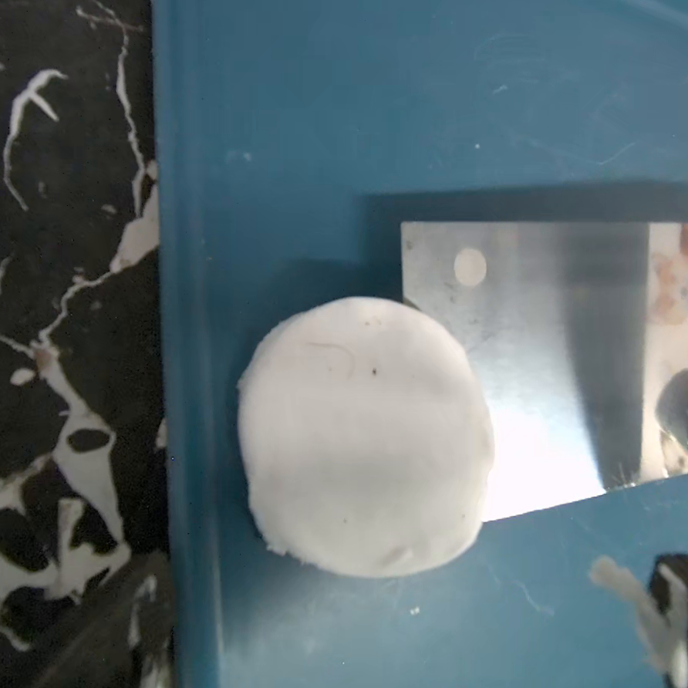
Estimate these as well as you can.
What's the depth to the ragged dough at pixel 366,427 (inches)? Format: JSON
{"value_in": 4.3}
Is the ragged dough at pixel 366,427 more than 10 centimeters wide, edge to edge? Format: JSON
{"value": false}
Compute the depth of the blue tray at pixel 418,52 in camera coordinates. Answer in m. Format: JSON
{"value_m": 0.147}
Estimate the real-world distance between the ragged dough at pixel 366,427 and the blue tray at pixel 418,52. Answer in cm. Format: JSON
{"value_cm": 9.8}
